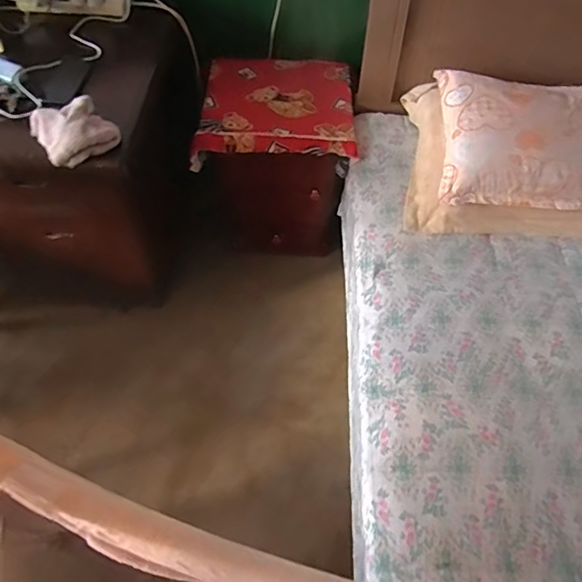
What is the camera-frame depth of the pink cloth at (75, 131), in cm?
93.0
